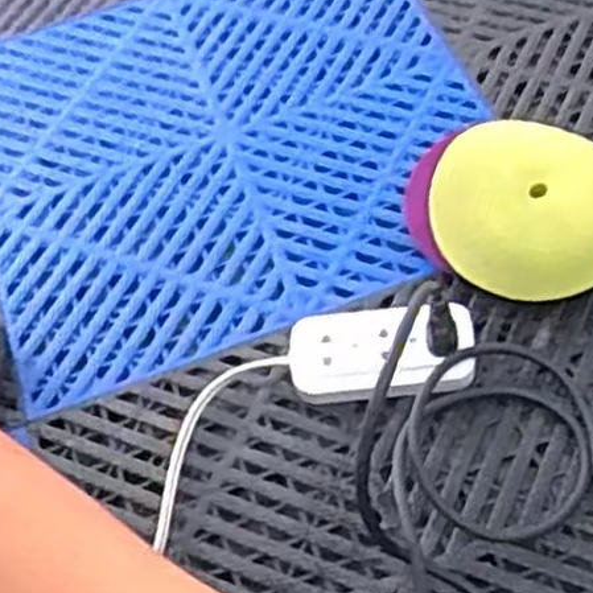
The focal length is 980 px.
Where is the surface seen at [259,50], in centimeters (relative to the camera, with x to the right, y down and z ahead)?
(-3.0, -21.3, 87.8)

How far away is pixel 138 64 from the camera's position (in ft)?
2.916

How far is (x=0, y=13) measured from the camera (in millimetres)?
966

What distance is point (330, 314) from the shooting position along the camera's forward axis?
0.665m

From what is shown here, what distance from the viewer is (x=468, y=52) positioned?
0.834 meters

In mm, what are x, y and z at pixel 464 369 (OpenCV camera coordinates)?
(109, 47, 626)

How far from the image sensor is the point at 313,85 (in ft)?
2.758

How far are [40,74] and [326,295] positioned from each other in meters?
0.367

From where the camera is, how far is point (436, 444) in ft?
2.055

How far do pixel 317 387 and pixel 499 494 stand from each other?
13.8cm

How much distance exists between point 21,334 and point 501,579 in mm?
381

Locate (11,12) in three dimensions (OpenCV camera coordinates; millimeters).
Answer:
(-260, -261, 960)

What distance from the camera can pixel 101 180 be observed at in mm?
813

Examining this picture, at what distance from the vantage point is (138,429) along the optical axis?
66.5 centimetres

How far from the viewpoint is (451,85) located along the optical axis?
2.644 feet

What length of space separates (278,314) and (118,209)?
0.174m
